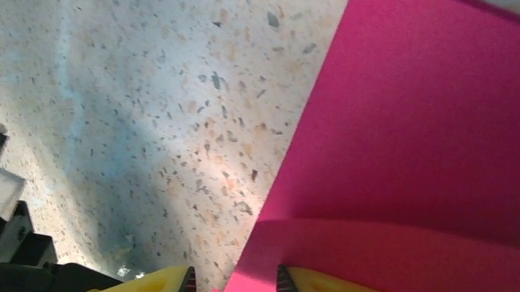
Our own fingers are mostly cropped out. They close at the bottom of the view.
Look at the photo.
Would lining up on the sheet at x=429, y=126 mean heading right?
yes
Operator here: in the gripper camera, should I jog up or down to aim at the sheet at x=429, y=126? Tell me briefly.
Up, toward the sheet at x=429, y=126.
